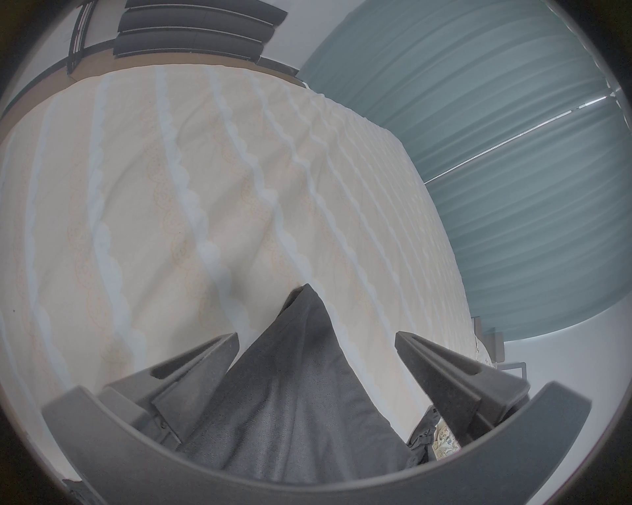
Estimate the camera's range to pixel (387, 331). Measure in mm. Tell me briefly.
The range from the camera to pixel (387, 331) is 229mm.
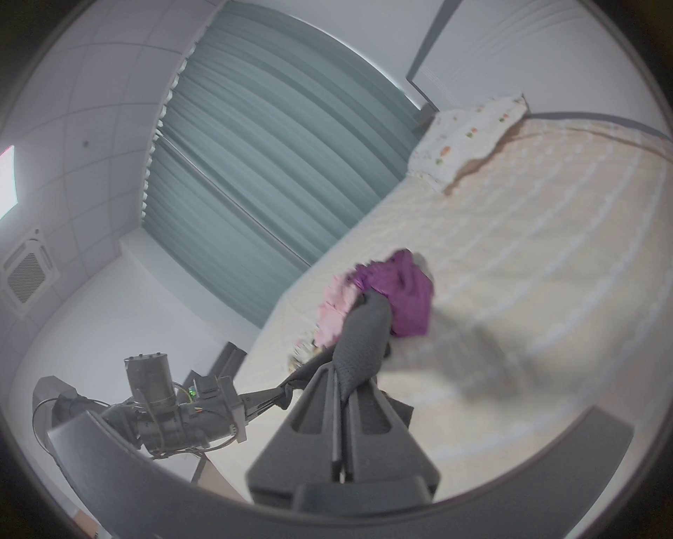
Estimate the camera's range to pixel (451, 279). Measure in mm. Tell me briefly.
The range from the camera to pixel (451, 279) is 304mm.
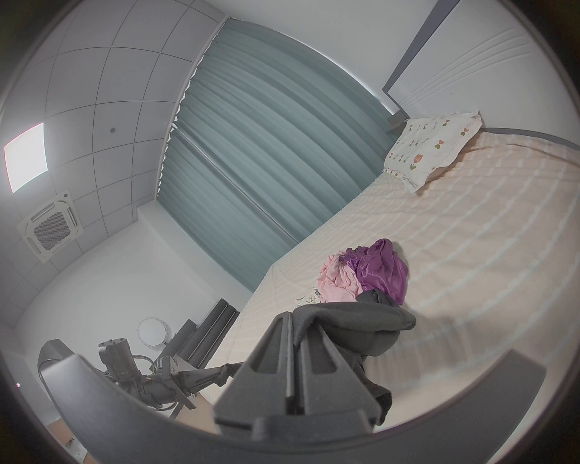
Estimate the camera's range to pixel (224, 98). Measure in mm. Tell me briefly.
The range from the camera to pixel (224, 98) is 1383mm.
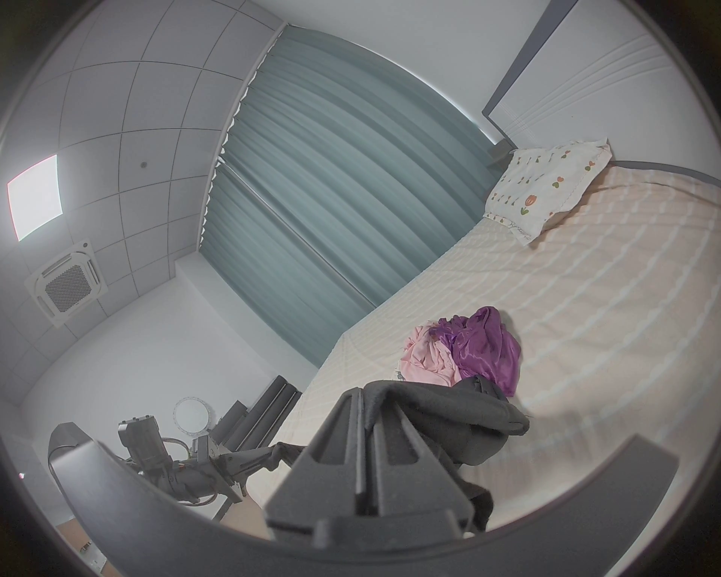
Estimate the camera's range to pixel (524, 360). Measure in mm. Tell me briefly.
The range from the camera to pixel (524, 360) is 287mm.
